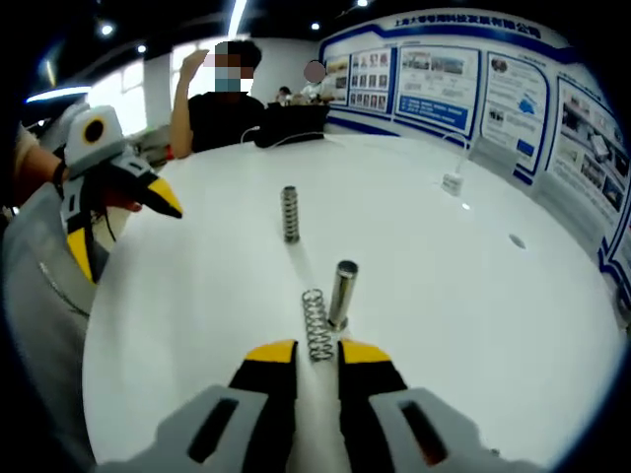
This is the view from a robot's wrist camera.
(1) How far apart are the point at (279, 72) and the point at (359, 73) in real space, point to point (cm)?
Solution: It comes to 185.9 centimeters.
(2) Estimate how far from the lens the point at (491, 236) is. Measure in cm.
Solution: I'd say 23.6 centimeters.
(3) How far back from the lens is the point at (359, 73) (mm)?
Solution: Estimated at 2461 millimeters.
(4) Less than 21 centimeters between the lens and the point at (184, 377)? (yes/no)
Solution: yes
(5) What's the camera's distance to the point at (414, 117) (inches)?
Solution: Maybe 78.7 inches.
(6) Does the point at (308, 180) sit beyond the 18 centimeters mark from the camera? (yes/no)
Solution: yes
